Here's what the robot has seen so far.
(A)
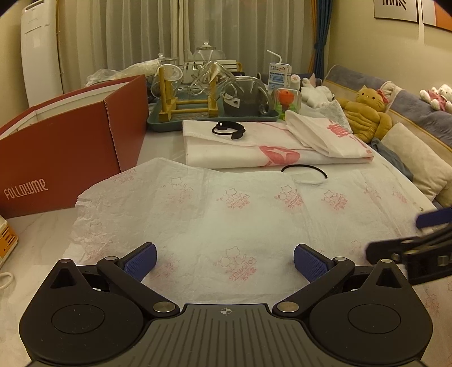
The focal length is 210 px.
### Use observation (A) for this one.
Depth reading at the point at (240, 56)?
1.67 metres

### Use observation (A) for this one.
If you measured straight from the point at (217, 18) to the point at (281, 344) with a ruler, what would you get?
2.09 metres

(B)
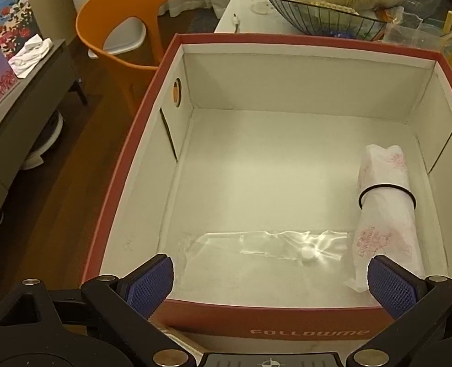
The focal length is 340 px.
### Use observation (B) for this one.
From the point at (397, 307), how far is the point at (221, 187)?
0.26 metres

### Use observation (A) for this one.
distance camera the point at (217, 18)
1.39 metres

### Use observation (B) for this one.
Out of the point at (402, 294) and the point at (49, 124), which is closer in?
the point at (402, 294)

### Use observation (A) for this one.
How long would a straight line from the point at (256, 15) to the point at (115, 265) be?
2.15 metres

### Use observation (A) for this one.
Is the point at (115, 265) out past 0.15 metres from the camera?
no

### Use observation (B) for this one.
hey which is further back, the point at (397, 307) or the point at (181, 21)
the point at (181, 21)

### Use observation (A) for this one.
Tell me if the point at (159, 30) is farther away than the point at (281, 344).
yes

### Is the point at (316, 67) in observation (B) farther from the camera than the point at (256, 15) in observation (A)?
no

